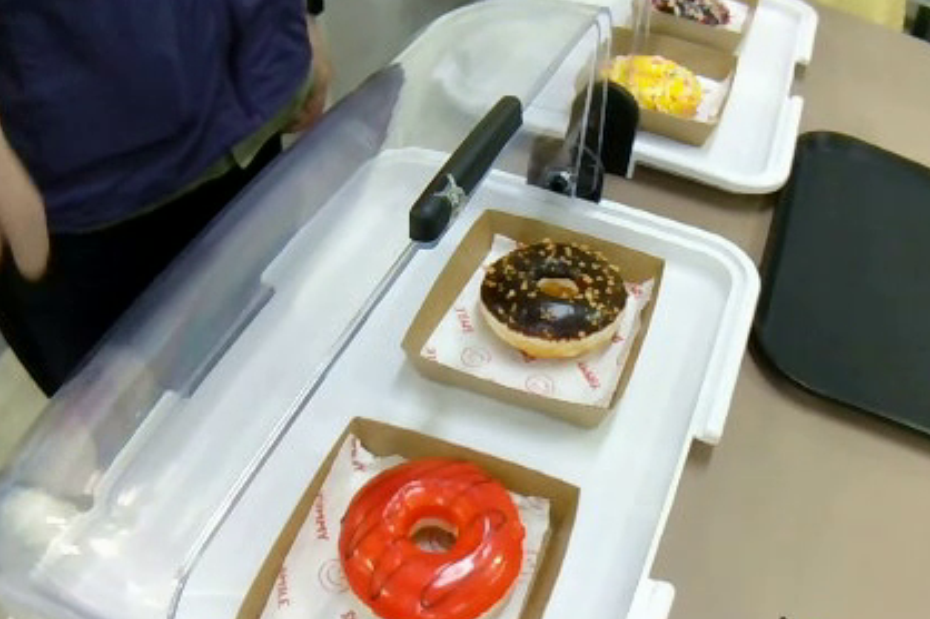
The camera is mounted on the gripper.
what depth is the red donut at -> 36.7 cm
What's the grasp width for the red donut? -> 8.9 cm
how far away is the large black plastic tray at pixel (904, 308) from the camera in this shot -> 56.4 cm
